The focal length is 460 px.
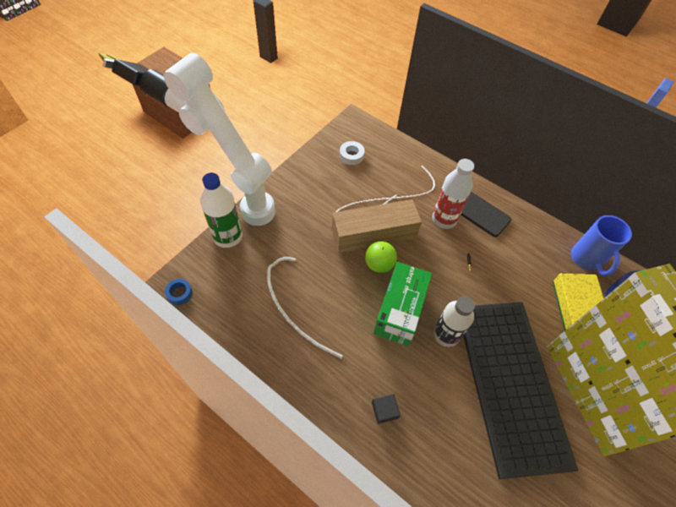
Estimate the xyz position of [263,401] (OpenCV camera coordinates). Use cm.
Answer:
(-8.6, 17.1, 53.4)

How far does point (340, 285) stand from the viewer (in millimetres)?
922

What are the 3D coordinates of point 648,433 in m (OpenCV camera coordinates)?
(0.444, 0.257, 0.664)

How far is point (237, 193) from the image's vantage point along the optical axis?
1942 mm

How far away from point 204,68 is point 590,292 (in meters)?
0.813

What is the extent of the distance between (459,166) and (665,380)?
1.530 ft

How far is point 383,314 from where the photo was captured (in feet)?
2.689

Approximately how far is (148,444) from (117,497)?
154 millimetres

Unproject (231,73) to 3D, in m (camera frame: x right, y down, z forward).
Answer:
(-0.538, -0.904, 2.336)

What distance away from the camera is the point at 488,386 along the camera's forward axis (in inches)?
31.90

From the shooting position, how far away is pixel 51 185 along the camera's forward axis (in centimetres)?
192.9

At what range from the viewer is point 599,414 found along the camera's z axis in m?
0.761

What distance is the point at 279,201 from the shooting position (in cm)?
102.5

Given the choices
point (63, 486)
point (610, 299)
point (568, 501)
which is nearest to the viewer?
point (610, 299)

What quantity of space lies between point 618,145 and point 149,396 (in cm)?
153.4

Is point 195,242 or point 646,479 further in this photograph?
point 195,242

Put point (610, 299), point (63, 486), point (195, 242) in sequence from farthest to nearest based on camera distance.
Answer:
1. point (63, 486)
2. point (195, 242)
3. point (610, 299)

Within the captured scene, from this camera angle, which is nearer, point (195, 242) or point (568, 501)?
point (568, 501)

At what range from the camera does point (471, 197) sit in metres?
1.041

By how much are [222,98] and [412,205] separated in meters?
1.606

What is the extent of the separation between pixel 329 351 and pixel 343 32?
2203 millimetres

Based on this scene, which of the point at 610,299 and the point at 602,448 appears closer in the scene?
the point at 610,299

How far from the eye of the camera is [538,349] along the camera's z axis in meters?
0.867
